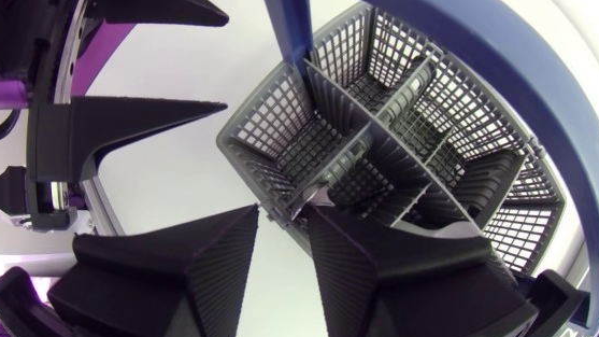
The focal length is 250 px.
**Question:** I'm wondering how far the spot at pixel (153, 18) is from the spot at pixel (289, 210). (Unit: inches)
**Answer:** 5.5

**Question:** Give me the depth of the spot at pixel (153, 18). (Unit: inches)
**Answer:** 4.2

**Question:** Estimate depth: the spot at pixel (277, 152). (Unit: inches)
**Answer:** 9.2

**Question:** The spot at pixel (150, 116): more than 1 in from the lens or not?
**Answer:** Yes

